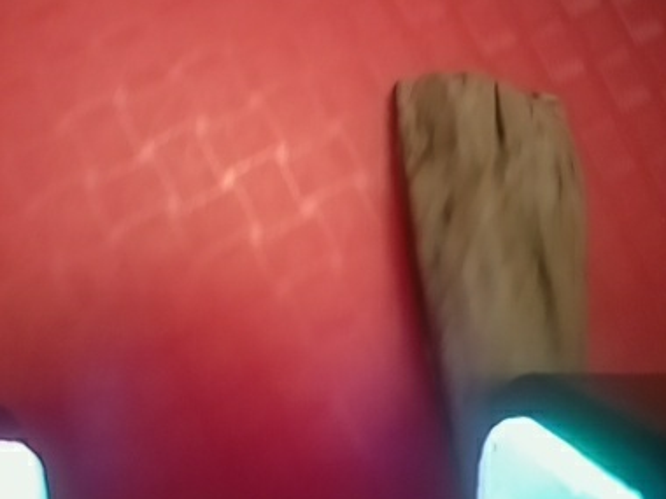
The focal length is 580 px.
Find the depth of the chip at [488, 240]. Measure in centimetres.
Depth: 8.2 centimetres.
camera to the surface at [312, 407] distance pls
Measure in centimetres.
The depth is 8.1 centimetres.
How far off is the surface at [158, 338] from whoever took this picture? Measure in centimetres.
Close to 7.7 centimetres.
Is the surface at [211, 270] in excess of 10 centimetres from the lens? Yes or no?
no
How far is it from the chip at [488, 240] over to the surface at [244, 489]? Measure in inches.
About 1.9 inches.
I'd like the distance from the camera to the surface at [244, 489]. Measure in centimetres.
Around 7.8 centimetres.
